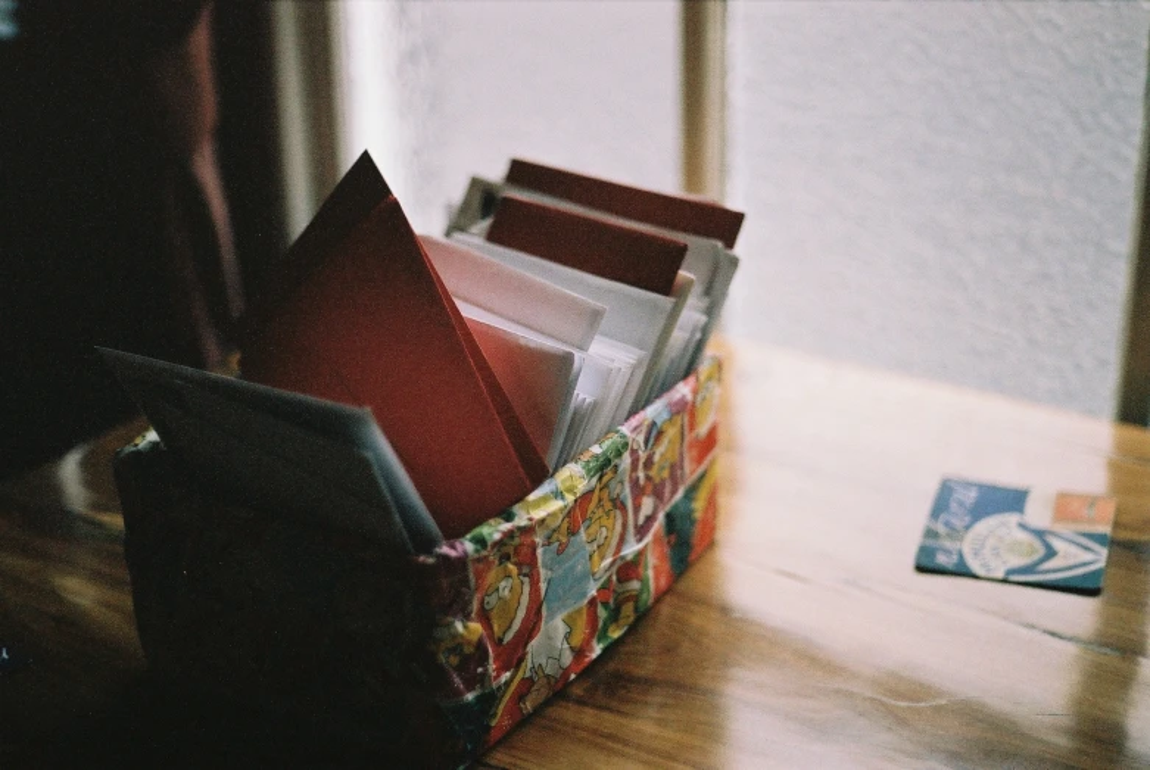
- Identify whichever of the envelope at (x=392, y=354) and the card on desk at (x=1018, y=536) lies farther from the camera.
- The card on desk.
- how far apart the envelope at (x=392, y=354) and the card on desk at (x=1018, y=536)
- 13.8 inches.
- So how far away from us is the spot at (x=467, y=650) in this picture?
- 26.4 inches.
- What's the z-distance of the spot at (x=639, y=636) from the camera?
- 30.9 inches.
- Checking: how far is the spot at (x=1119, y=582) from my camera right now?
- 32.3 inches.
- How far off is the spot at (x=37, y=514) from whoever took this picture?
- 34.8 inches.
